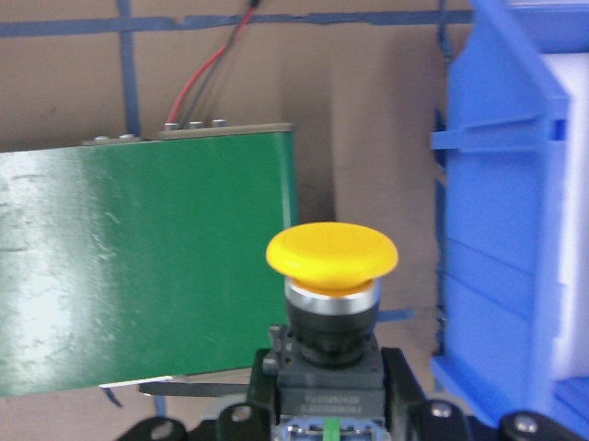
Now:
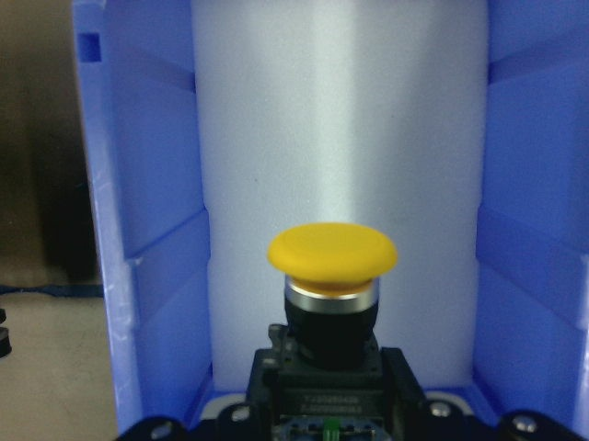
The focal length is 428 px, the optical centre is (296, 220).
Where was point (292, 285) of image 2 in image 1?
moved
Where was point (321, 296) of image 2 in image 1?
moved
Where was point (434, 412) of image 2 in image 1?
on the gripper
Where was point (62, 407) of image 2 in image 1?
hidden
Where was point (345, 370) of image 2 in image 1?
moved
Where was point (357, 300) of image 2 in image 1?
moved
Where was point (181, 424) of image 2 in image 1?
on the gripper
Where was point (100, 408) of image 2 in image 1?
hidden
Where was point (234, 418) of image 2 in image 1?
on the gripper
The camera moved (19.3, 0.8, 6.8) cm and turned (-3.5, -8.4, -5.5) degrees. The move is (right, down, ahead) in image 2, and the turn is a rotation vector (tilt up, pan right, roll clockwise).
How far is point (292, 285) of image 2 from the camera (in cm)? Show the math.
Same point in image 1: it moved, so can't triangulate
Depth: about 13.9 cm
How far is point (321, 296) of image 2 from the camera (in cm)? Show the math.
Same point in image 1: it moved, so can't triangulate
Depth: about 13.6 cm
